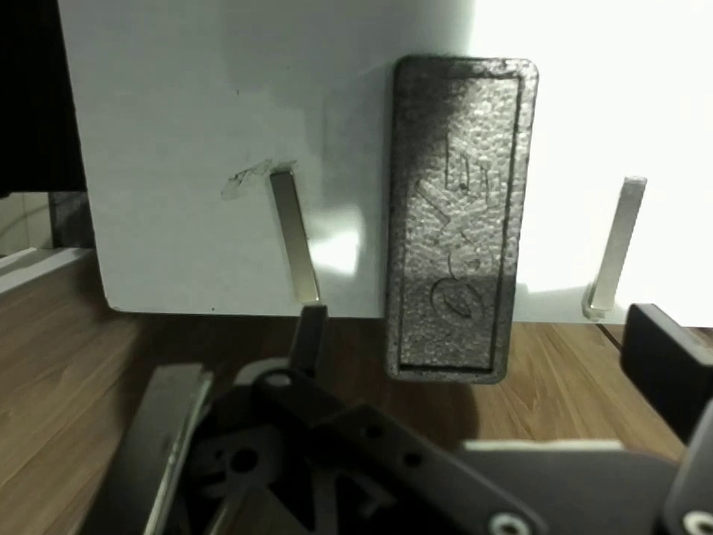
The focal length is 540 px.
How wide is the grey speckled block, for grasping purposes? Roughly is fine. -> 5 cm
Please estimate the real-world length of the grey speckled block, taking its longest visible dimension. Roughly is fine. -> 11 cm
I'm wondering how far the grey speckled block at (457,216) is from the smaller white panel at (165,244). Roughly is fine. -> 14 cm
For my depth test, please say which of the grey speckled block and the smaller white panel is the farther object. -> The smaller white panel
